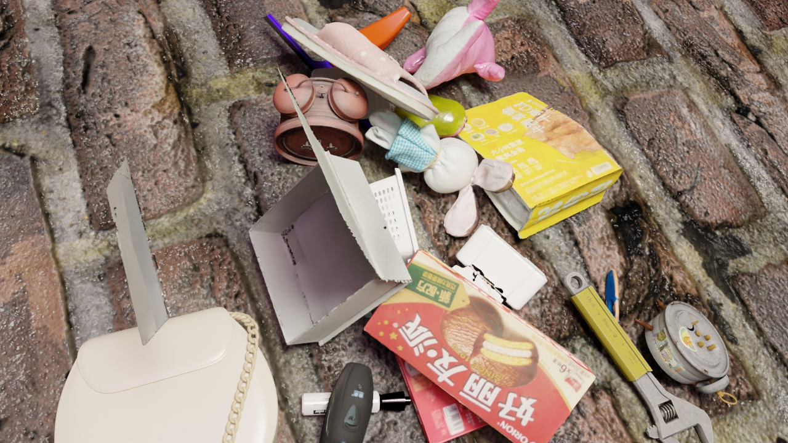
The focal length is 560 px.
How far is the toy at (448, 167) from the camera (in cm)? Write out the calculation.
Edges: (369, 116), (509, 187)
Actual size parallel to the image plane ≈ 21.7 cm
Size in pixels = √((509 − 369)² + (187 − 116)²) = 157 px
Depth = focal length × actual size / size in pixels = 560 × 21.7 / 157 = 77.4 cm
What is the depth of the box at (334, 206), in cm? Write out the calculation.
Edges: (282, 75), (364, 314)
Actual size parallel to the image plane ≈ 25.3 cm
Size in pixels = √((364 − 282)² + (314 − 75)²) = 253 px
Depth = focal length × actual size / size in pixels = 560 × 25.3 / 253 = 56.0 cm
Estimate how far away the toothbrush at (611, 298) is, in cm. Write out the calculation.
Edges: (610, 269), (617, 322)
Actual size parallel to the image plane ≈ 7.1 cm
Size in pixels = √((617 − 610)² + (322 − 269)²) = 53 px
Depth = focal length × actual size / size in pixels = 560 × 7.1 / 53 = 75.0 cm
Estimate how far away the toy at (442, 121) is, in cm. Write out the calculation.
Edges: (395, 107), (455, 136)
Actual size parallel to the image plane ≈ 9.7 cm
Size in pixels = √((455 − 395)² + (136 − 107)²) = 67 px
Depth = focal length × actual size / size in pixels = 560 × 9.7 / 67 = 81.1 cm
